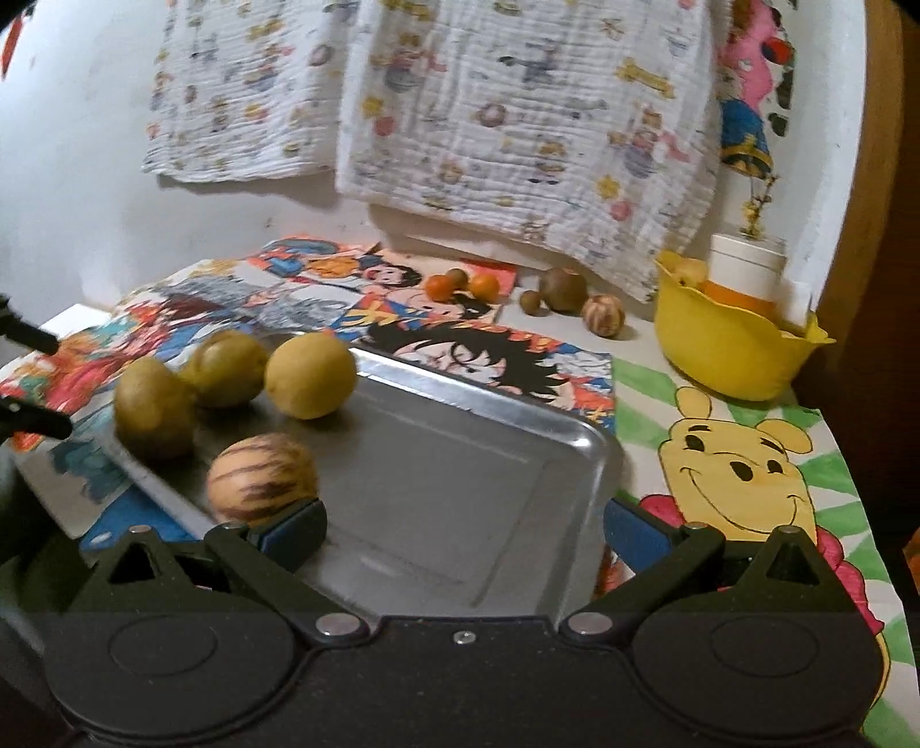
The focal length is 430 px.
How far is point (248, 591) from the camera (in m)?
0.063
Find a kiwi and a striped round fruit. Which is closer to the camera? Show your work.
Kiwi: pixel (563, 289), depth ≈ 49.1 cm
Striped round fruit: pixel (263, 473), depth ≈ 15.9 cm
Compare the depths: 15.9 < 49.1
Answer: striped round fruit
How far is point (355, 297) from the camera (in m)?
0.456
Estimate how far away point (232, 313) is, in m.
0.382
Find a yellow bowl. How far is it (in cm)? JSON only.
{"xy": [729, 349], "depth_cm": 33.8}
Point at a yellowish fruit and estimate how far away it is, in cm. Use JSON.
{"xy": [311, 375], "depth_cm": 24.9}
